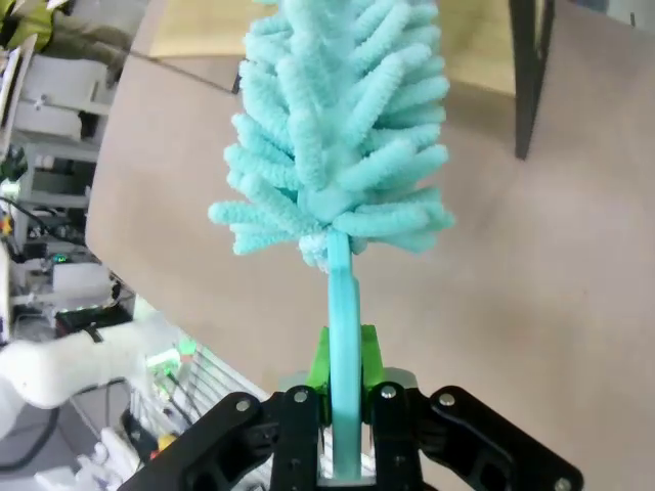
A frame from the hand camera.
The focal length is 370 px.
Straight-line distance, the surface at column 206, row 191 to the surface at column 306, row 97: 45 centimeters.
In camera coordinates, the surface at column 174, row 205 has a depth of 56 centimeters.
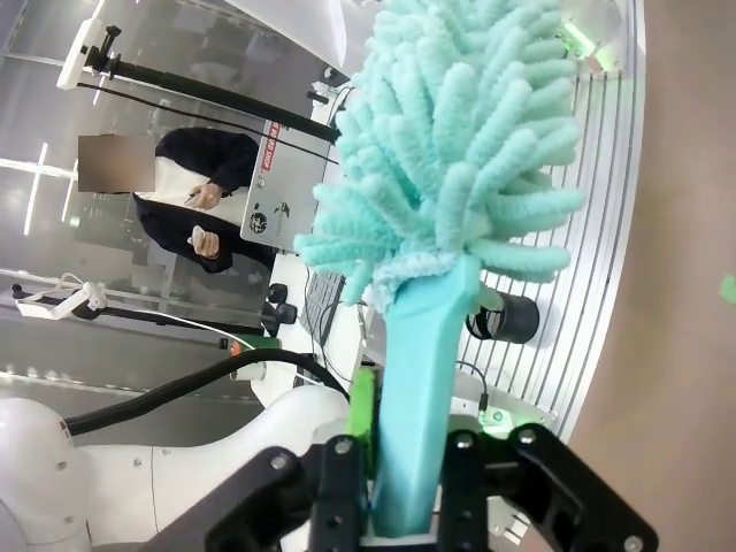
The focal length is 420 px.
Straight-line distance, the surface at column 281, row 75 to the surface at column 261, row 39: 27 centimeters.
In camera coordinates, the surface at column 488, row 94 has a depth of 10 centimeters.
